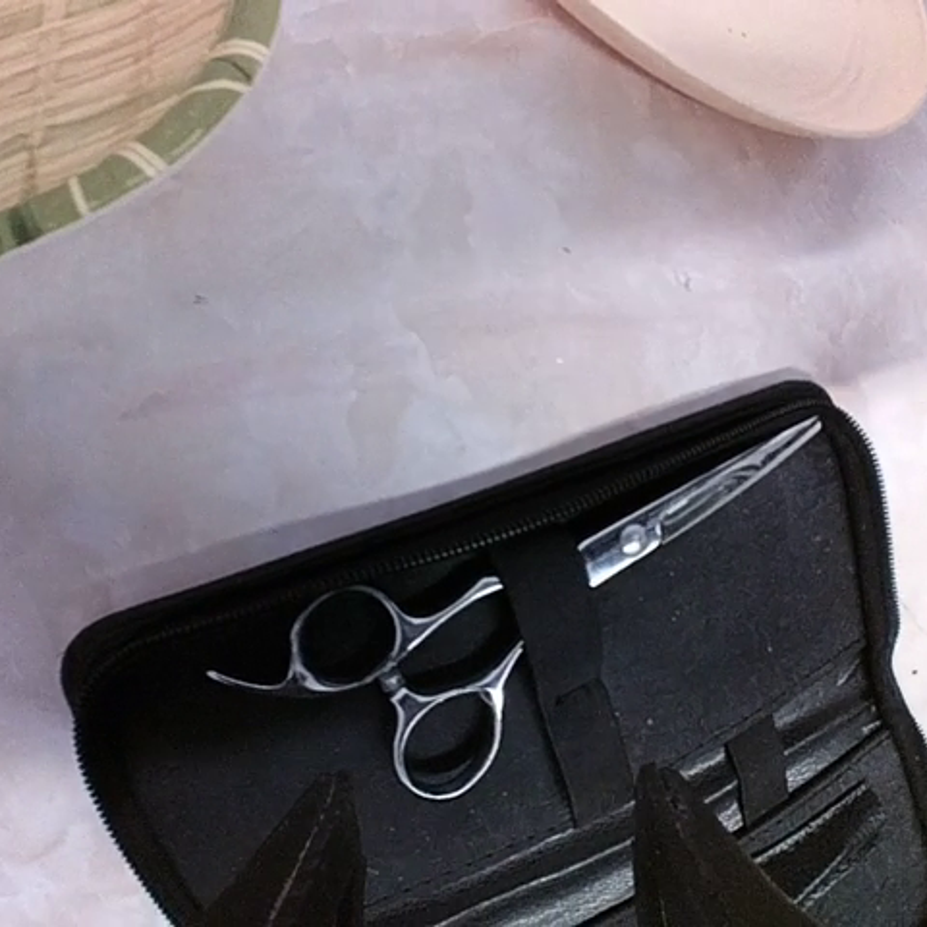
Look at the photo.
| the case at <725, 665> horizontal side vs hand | right |
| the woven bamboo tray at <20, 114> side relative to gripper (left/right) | left |
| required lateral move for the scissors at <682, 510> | right |
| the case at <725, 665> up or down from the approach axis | down |
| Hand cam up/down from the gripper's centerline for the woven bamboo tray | up |
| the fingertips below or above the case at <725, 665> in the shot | below |
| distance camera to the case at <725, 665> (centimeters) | 17.2 |
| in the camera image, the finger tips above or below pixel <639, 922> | above |
